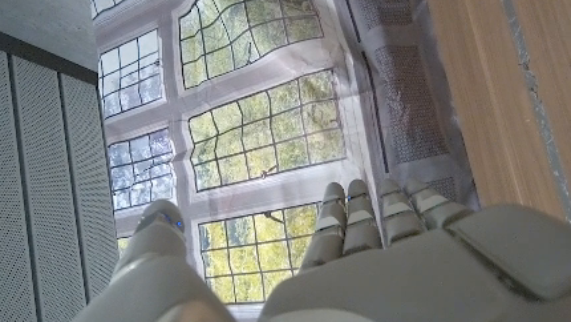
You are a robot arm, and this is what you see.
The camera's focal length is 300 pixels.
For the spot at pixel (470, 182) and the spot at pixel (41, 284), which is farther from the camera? the spot at pixel (41, 284)
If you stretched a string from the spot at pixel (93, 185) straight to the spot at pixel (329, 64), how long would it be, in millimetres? 1432 mm
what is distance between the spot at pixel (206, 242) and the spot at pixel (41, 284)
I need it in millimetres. 1003 mm
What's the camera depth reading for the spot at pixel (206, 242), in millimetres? 642 mm
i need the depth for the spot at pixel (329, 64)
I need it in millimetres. 563 mm
